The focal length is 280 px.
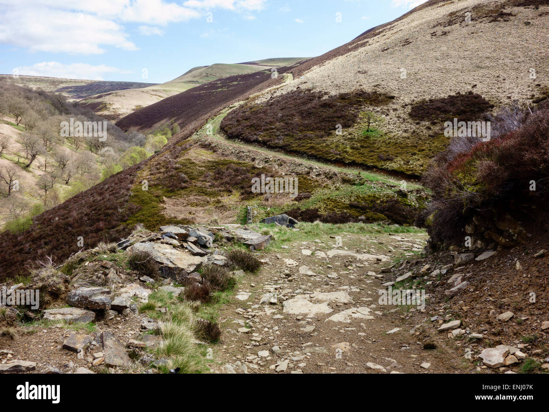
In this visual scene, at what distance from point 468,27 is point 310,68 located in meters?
34.5

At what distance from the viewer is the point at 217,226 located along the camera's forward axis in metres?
13.3

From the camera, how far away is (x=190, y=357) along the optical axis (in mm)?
4532

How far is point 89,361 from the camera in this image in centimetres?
402

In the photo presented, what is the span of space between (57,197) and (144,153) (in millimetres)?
18073

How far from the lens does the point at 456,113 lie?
123 feet

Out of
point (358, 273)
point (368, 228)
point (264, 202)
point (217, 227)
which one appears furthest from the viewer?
point (264, 202)

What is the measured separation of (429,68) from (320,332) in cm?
5734

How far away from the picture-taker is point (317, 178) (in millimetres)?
31668

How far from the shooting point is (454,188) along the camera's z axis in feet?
25.4

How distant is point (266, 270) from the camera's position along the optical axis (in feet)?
32.4

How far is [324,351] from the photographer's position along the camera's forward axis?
540 centimetres

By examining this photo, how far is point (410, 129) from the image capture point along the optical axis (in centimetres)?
3805

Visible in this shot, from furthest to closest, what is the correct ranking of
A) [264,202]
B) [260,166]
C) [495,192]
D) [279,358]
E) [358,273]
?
1. [260,166]
2. [264,202]
3. [358,273]
4. [495,192]
5. [279,358]

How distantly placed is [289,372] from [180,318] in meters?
2.56

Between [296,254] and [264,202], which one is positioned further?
[264,202]

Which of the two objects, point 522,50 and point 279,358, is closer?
point 279,358

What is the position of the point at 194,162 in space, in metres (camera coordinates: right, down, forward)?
(-11.32, -6.15, 39.85)

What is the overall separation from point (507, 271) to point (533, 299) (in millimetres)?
1104

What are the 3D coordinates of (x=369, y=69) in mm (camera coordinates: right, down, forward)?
(19011, -27362, 56296)

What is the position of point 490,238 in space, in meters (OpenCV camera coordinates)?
(5.42, 0.83, 7.05)

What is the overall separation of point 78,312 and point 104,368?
6.34 feet

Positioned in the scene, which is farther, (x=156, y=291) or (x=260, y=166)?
(x=260, y=166)
